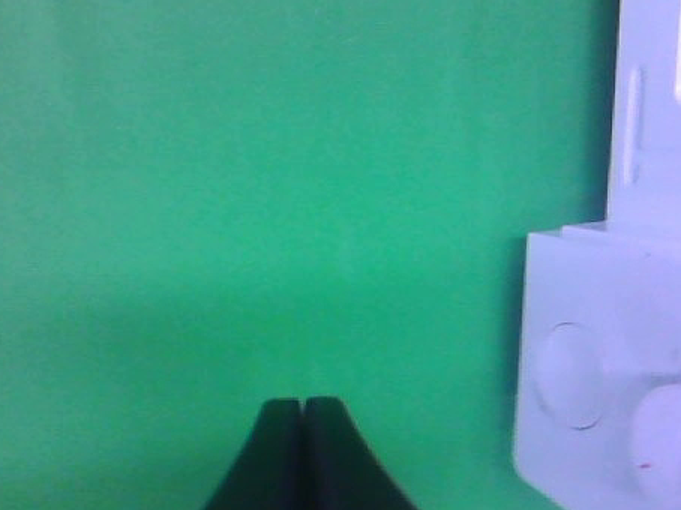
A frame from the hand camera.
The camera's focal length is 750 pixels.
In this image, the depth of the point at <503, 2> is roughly 27.0 centimetres.
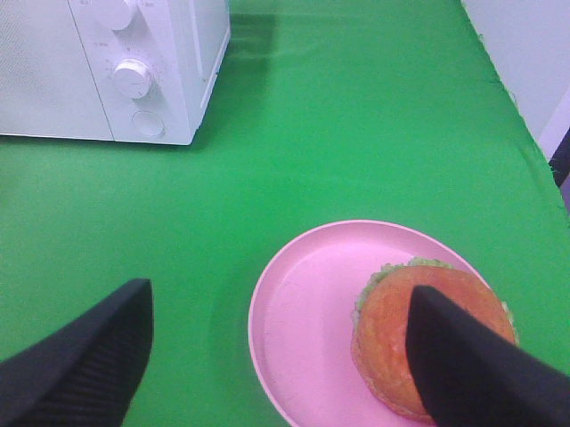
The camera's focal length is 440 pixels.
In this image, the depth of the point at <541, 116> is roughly 54.2 centimetres.
